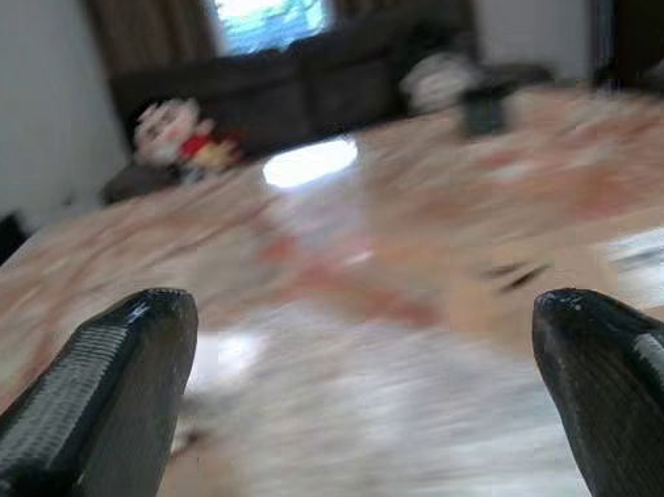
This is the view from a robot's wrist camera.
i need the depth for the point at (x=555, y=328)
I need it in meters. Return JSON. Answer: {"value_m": 0.093}
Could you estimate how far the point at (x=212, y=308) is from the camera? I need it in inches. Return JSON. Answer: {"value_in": 17.1}
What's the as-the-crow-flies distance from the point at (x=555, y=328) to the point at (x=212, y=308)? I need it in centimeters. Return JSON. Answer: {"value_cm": 36.9}
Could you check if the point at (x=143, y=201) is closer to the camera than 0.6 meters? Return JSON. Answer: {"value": false}
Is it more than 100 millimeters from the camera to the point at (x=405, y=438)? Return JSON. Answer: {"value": true}
